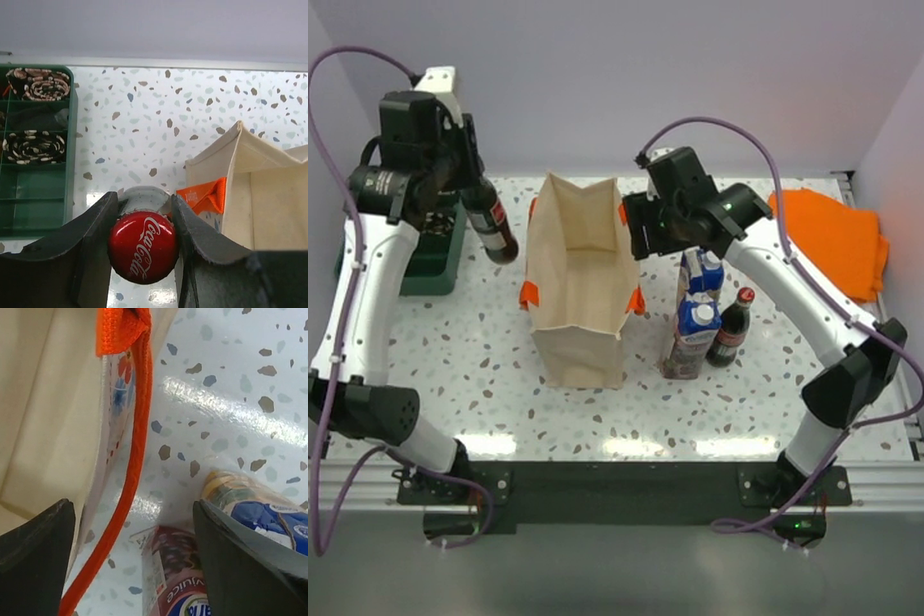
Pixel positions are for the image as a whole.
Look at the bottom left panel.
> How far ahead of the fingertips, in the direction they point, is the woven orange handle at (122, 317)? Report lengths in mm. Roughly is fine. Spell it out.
Forty-nine millimetres
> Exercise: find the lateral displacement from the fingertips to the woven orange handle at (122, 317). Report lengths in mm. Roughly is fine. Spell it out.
Four millimetres to the left
